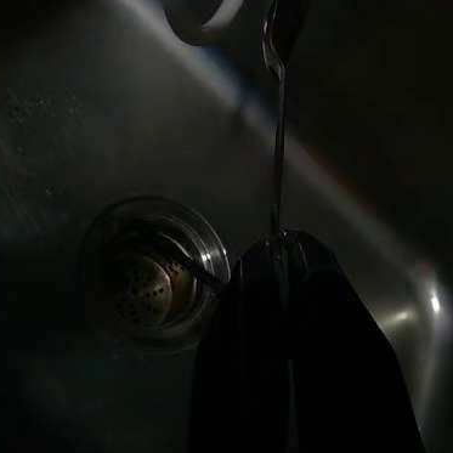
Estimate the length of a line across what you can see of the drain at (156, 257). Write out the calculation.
Real span ~ 9.7 cm
Endpoints: (119, 334), (182, 205)
Apparent span = sqrt((182 - 119)**2 + (334 - 205)**2) = 144 px
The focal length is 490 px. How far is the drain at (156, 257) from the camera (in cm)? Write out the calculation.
Distance from the camera = focal length * real span / apparent span = 490 * 9.7 / 144 = 33.0 cm
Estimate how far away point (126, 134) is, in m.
0.350
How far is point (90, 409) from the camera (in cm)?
27.9
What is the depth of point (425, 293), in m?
0.401
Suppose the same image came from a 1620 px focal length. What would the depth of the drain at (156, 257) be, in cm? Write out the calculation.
Distance from the camera = focal length * real span / apparent span = 1620 * 9.7 / 144 = 109.1 cm
